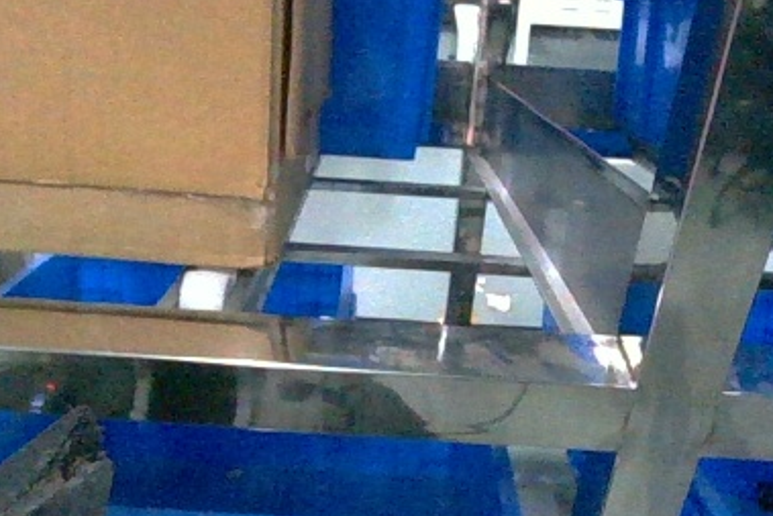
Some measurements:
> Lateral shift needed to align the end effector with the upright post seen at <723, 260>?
right 12.6 cm
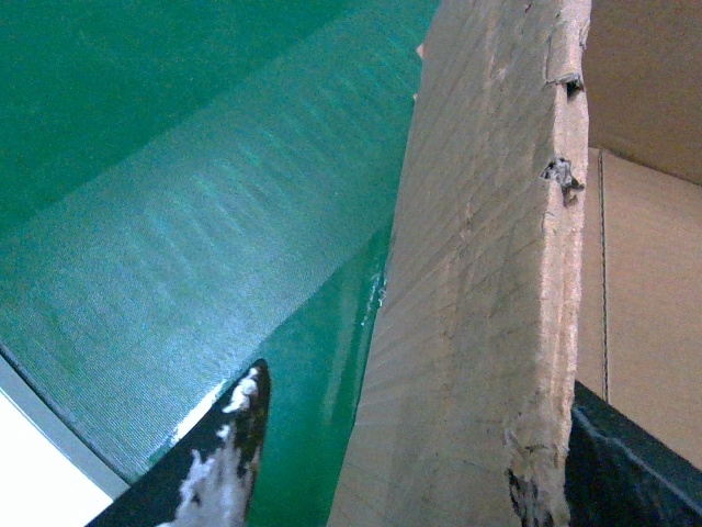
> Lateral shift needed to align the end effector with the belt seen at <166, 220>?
left 12.9 cm
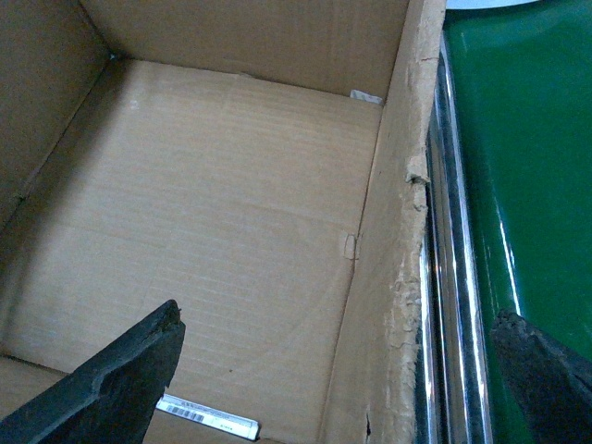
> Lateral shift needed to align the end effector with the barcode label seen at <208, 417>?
left 7.3 cm
